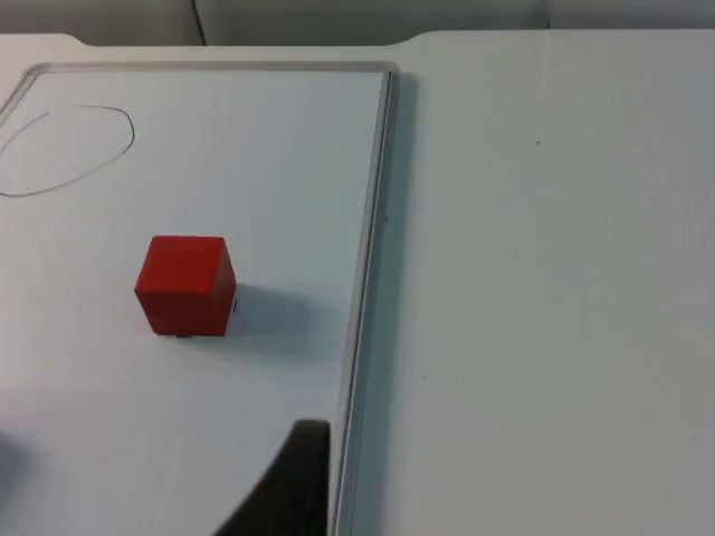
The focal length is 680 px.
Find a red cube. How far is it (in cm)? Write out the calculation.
Location: (184, 289)
Edge pixels: (136, 284), (235, 287)
Apparent size = √((235 - 136)² + (287 - 284)²) = 99 px
Physical size ≈ 7.0 cm
Depth = focal length × physical size / apparent size = 680 × 7.0 / 99 = 48.1 cm
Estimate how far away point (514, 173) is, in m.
0.571
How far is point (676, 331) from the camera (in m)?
0.454
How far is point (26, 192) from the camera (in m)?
0.595
